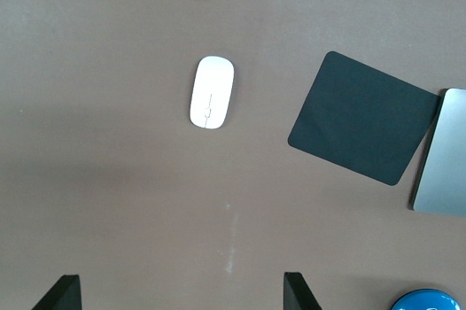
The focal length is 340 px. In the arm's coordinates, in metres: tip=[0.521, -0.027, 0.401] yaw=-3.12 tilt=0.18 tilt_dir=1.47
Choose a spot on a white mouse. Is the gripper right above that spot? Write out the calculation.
White mouse: at (215, 71)
Where the gripper would land: (204, 124)
Offset right in the picture ~ 0.019 m
Offset up in the picture ~ 0.082 m
Picture right, in the arm's axes = (cos(yaw), sin(yaw)) = (cos(-3.12), sin(-3.12)) = (-1.000, -0.022)
Picture up, in the arm's axes = (-sin(yaw), cos(yaw)) = (0.022, -1.000)
Move = offset right * picture right + offset up * picture up = 0.019 * (-1.000, -0.022) + 0.082 * (0.022, -1.000) = (-0.017, -0.082) m
Target = tip + move = (0.521, -0.027) + (-0.017, -0.082) = (0.504, -0.109) m
Distance to move = sqrt((-0.017)**2 + (-0.082)**2) = 0.084 m
Lined up (within 0.02 m)? 0.084 >= 0.02, so no
